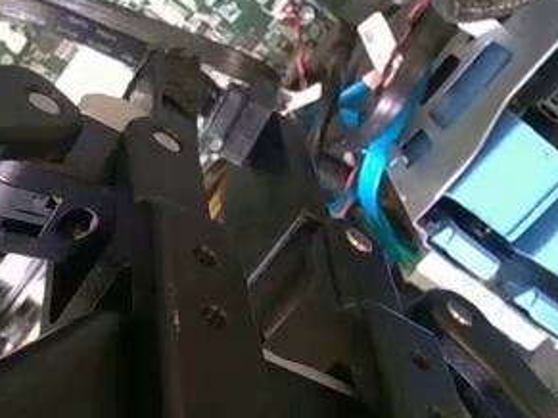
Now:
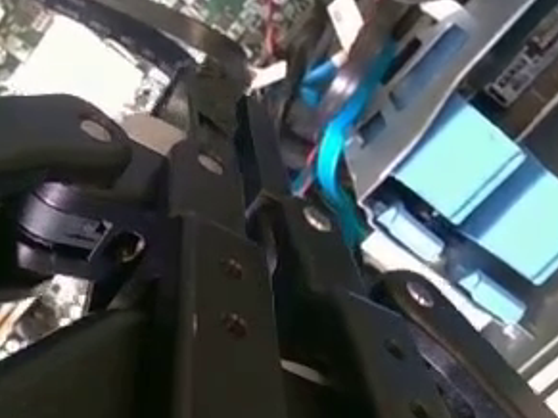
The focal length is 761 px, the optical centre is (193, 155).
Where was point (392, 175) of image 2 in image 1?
[446, 195]
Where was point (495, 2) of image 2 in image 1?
[538, 20]
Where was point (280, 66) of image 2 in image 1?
[315, 88]
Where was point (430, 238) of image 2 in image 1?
[488, 257]
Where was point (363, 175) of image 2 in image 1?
[413, 196]
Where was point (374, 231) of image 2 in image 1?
[430, 251]
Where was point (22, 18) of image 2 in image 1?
[45, 45]
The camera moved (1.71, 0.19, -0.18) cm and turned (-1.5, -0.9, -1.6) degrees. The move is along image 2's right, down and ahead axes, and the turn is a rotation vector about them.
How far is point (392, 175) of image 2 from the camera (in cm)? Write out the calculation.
Same point in image 1: (446, 195)
Lens distortion: small
Corrected for the turn = (446, 195) rotated by (1.5, 0.9, 1.6) degrees = (458, 182)
Shift in x = 458 - 392 = 66 px
Pixels from centre = 458 - 193 = 265 px
Depth = (focal length · move right - pixels from centre · move ahead) / shift = (761 · 1.71 - 265 · (-0.18)) / 66 = (1301.31 - (-47.7)) / 66 = 1349.01 / 66 = 20.4 cm
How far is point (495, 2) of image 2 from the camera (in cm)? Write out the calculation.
Same point in image 1: (538, 20)
Lens distortion: small
Corrected for the turn = (538, 20) rotated by (1.5, 0.9, 1.6) degrees = (558, 8)
Shift in x = 558 - 495 = 63 px
Pixels from centre = 558 - 193 = 365 px
Depth = (focal length · move right - pixels from centre · move ahead) / shift = (761 · 1.71 - 365 · (-0.18)) / 63 = (1301.31 - (-65.7)) / 63 = 1367.01 / 63 = 21.7 cm
